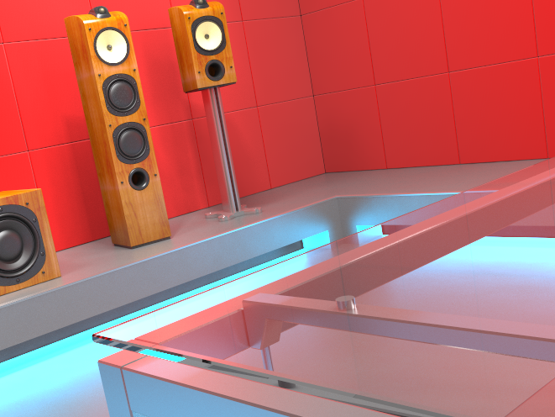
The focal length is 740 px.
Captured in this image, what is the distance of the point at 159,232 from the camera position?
132 inches

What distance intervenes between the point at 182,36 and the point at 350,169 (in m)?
1.59

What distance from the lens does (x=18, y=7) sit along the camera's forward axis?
346 cm

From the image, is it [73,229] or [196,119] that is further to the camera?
[196,119]

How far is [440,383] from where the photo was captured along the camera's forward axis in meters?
0.26

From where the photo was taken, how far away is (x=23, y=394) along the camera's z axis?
7.75ft

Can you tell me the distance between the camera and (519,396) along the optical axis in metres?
0.24

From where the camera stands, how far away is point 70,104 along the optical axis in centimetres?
363

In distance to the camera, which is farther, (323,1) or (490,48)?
(323,1)

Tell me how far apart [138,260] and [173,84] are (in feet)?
4.60

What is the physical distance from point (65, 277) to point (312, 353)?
2.72m

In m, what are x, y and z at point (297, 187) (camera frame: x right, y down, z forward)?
(0.12, -0.12, 4.40)

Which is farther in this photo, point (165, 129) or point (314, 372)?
point (165, 129)

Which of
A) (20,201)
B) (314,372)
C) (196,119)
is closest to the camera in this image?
(314,372)

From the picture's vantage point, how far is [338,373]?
0.28 metres

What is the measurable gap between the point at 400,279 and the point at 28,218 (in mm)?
2634

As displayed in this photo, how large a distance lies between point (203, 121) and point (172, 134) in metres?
0.23

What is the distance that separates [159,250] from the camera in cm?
314

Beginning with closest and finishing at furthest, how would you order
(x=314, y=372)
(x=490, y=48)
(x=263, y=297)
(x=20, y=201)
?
(x=314, y=372), (x=263, y=297), (x=20, y=201), (x=490, y=48)

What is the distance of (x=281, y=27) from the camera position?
183 inches

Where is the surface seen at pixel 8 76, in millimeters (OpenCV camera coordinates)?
(-1242, -608, 3419)

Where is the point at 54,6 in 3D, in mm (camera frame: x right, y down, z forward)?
(-1071, -971, 3589)

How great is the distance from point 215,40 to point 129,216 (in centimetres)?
95
